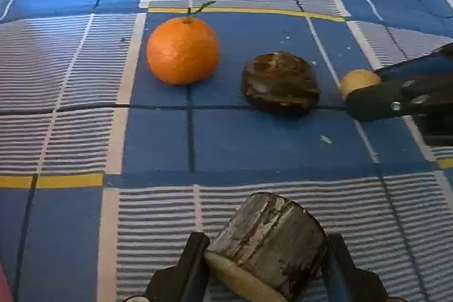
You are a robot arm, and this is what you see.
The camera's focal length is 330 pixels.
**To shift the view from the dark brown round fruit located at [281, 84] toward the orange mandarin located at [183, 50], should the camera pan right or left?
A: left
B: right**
A

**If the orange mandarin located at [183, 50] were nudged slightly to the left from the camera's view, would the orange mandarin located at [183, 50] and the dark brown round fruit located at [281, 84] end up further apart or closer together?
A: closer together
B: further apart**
B

